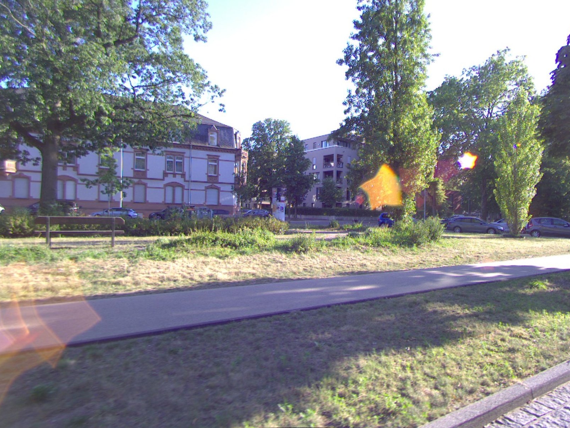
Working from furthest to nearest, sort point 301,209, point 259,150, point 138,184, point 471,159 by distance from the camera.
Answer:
point 259,150 → point 301,209 → point 138,184 → point 471,159

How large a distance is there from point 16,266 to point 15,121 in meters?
22.5

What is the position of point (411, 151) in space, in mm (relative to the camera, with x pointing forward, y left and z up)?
(23125, -8510, 4024)

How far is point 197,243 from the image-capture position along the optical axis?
31.8 feet

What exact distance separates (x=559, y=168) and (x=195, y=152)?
41.9 m

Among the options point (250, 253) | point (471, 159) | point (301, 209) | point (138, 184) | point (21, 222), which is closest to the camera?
point (250, 253)

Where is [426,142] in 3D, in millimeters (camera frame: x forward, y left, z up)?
(20703, -8532, 4129)

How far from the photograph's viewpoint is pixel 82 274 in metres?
6.70

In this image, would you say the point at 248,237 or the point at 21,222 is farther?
the point at 21,222

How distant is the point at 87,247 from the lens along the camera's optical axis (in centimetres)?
930

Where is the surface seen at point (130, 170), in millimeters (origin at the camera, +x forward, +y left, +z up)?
(43514, 18556, 5047)

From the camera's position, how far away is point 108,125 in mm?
29050

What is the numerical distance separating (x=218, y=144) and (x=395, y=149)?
3151 centimetres

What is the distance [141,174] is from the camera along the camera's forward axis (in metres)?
44.0

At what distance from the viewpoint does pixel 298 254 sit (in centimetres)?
962

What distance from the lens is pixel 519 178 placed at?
1910 centimetres

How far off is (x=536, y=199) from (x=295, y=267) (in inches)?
1553

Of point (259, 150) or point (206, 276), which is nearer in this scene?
point (206, 276)

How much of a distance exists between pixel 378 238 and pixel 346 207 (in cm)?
4660

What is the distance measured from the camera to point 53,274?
654 centimetres

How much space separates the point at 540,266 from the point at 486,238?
755 centimetres

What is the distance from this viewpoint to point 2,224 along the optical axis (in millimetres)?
12725

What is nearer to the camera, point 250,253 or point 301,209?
point 250,253
